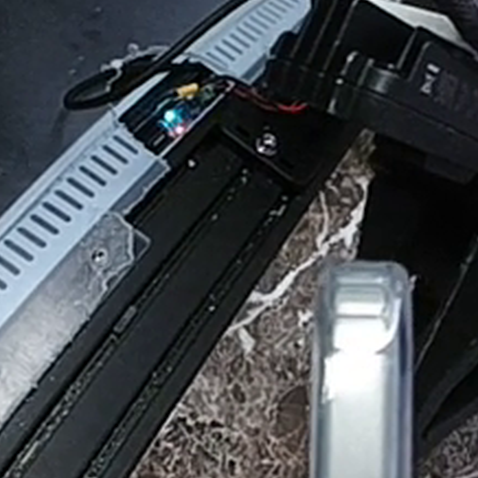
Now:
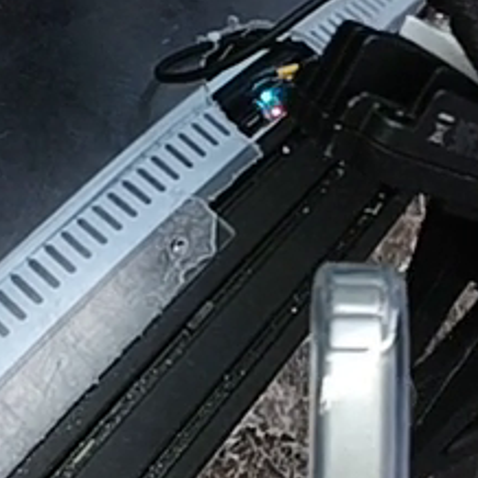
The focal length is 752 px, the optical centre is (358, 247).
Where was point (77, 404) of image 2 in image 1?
[19, 408]
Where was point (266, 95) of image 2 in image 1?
[169, 114]
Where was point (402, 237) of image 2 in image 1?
[306, 234]
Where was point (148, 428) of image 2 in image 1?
[86, 425]
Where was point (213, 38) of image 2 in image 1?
[116, 65]
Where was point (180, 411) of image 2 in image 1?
[115, 407]
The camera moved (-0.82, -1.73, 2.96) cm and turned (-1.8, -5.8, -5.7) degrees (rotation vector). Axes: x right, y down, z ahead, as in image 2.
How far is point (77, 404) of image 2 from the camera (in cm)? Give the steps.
In image 1: (19, 408)
Lens distortion: too large to triangulate
Estimated depth ≈ 29.8 cm
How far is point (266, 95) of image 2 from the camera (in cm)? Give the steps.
In image 1: (169, 114)
Lens distortion: too large to triangulate
Estimated depth ≈ 42.6 cm
